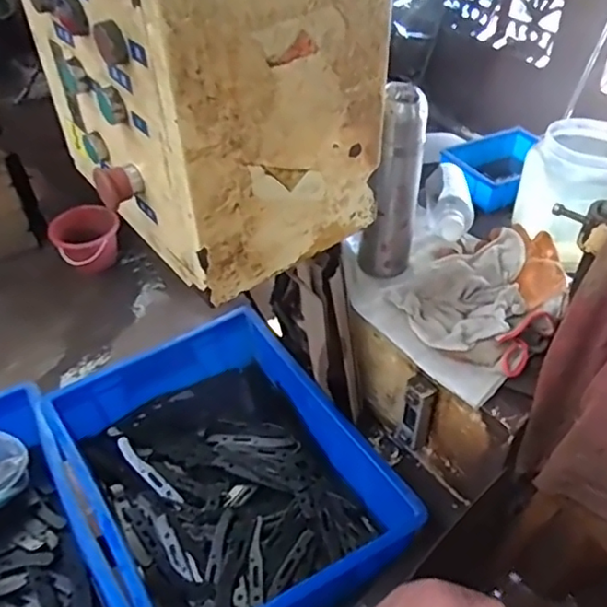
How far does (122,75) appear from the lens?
44.2 centimetres

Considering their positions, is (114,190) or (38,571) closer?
(114,190)

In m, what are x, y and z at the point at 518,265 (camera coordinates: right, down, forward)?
(0.253, -0.045, 0.669)

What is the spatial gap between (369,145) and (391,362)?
0.302m

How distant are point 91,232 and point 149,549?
4.815 ft

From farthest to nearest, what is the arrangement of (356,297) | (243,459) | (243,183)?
(243,459), (356,297), (243,183)

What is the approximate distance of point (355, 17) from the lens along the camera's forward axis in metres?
0.440

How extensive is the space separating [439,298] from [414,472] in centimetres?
26.9

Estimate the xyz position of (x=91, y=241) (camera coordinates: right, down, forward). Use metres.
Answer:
(-0.683, -0.209, 2.016)

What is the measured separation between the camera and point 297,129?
472mm

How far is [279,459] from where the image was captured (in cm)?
81.7

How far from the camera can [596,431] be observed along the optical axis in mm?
487

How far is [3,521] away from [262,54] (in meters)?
0.649

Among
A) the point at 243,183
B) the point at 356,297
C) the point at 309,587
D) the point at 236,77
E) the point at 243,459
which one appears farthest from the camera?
the point at 243,459

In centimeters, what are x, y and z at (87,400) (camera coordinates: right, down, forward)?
(-28.5, 12.6, 84.4)

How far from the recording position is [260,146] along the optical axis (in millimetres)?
460

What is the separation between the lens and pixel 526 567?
65.9cm

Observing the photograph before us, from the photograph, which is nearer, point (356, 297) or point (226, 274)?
point (226, 274)

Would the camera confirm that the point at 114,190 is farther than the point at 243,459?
No

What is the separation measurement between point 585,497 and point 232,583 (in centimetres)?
40.9

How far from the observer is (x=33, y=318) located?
199.8 centimetres

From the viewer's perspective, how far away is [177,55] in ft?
1.238

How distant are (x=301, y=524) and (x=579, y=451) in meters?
0.377
